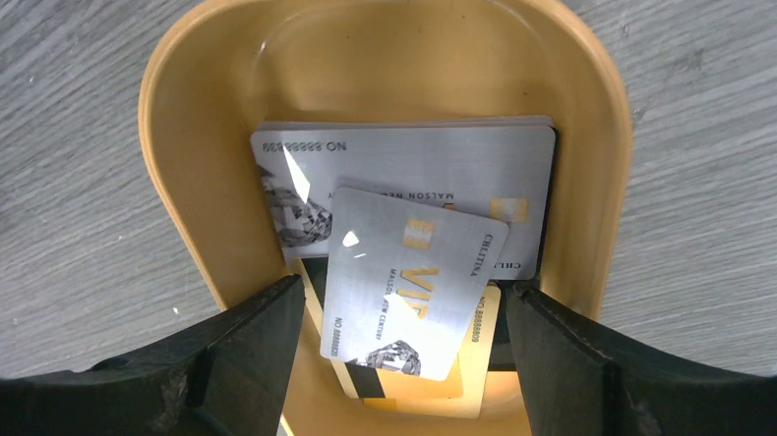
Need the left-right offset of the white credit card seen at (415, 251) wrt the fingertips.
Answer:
Right 4 mm.
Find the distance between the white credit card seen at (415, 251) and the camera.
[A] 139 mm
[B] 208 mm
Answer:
A
